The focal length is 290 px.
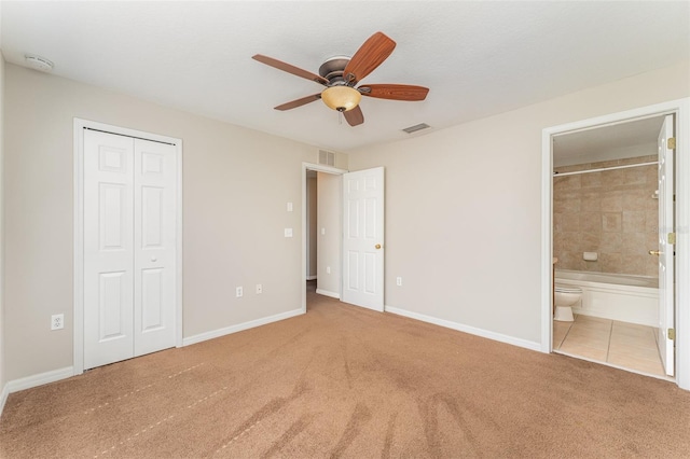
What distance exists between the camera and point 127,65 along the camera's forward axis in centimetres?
213

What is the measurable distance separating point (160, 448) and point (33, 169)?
2.25m

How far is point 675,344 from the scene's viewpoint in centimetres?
221

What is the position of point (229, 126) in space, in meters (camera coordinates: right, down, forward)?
(-1.34, -1.19, 3.32)

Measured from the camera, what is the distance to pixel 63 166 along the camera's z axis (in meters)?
2.32

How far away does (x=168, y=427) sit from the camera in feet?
5.73

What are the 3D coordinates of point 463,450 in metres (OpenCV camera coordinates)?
(0.63, 1.19, 1.54)

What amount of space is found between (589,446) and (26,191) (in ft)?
13.4

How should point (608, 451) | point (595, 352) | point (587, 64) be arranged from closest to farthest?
point (608, 451) < point (587, 64) < point (595, 352)

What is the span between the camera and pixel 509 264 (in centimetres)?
303

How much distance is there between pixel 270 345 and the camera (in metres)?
2.97

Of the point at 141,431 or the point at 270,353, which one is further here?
the point at 270,353

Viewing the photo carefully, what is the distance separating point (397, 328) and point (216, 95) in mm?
3136

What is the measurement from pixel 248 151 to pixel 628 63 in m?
3.56

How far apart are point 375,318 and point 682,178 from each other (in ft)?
10.3

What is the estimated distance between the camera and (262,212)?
144 inches

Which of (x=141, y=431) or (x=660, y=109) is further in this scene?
(x=660, y=109)

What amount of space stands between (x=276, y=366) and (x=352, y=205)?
8.86ft

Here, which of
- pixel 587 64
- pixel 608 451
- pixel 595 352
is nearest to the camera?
pixel 608 451

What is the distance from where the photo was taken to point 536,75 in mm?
2297

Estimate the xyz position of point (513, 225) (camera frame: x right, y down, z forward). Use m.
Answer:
(1.76, -0.04, 3.00)

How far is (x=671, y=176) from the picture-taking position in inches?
88.5
